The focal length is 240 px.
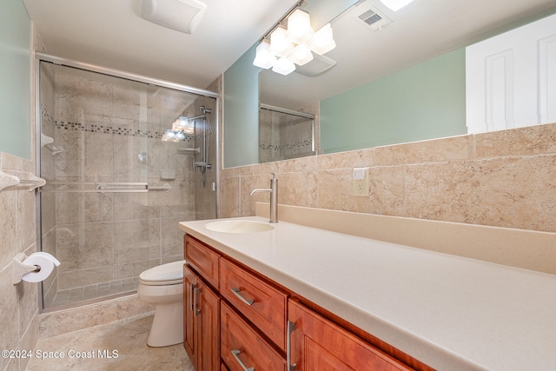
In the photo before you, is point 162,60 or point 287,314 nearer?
point 287,314

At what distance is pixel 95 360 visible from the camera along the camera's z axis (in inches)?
56.1

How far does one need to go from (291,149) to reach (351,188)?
0.54 meters

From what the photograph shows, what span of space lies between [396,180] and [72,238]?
280cm

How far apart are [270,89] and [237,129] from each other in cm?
57

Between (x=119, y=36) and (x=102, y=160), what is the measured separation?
118 cm

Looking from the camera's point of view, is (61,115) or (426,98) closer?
(426,98)

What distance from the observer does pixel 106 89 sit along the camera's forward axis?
2.35 meters

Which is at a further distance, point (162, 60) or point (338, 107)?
point (162, 60)

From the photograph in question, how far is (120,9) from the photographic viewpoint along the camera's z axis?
1544 mm

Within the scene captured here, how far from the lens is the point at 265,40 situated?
1.73 meters

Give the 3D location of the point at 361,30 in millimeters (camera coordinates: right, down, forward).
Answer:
(392, -723, 1104)

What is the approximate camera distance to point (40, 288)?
1683 millimetres

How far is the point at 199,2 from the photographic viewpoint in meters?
1.47

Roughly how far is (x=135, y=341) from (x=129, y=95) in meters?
2.23

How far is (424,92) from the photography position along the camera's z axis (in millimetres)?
874

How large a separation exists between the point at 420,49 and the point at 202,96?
2.16 meters

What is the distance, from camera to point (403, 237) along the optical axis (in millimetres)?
832

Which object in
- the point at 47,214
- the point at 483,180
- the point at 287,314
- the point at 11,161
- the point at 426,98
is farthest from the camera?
the point at 47,214

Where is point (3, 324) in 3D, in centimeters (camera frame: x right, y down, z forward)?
(-121, 61, 104)

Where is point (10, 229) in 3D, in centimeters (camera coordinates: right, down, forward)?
(-132, 22, 117)

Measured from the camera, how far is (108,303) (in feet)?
6.02

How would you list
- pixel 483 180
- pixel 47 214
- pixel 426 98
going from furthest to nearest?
pixel 47 214 → pixel 426 98 → pixel 483 180
